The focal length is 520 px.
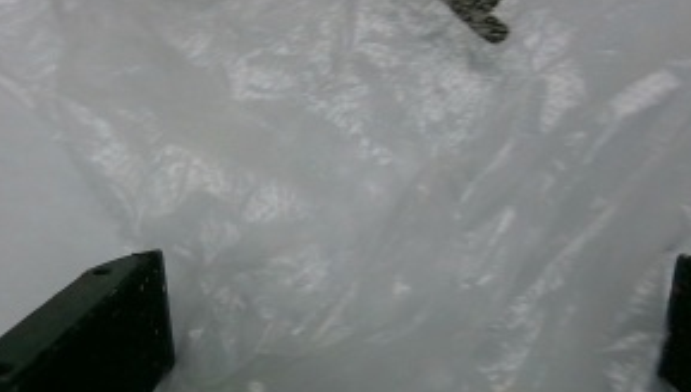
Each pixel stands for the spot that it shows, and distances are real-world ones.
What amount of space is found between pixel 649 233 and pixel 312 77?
8.6cm

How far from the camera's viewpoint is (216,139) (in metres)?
0.127

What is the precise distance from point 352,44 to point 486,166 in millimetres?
45

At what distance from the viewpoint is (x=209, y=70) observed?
133mm

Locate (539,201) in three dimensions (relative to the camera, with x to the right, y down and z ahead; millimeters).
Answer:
(44, 1, 117)

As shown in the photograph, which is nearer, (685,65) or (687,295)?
(687,295)

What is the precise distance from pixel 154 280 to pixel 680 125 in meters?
0.119

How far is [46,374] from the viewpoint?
0.060 metres

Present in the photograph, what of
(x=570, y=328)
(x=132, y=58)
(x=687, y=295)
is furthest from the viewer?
(x=132, y=58)

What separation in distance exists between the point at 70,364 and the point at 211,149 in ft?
0.229

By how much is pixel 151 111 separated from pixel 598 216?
0.108 meters

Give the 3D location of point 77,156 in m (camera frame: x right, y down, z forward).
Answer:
(-0.064, -0.009, 0.128)

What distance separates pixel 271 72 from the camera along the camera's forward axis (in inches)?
5.16

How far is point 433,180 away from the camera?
0.120 metres

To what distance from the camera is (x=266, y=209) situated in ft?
0.396

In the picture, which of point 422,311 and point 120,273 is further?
point 422,311

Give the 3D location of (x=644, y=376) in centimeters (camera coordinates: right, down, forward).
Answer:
(6.4, 3.9, 10.7)

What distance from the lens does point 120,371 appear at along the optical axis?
0.248 feet

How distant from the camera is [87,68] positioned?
0.133 metres

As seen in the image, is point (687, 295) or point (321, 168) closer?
point (687, 295)

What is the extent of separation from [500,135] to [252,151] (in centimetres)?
5.9

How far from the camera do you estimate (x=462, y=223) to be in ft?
0.384

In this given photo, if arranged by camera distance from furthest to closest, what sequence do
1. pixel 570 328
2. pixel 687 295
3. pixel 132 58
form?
pixel 132 58
pixel 570 328
pixel 687 295
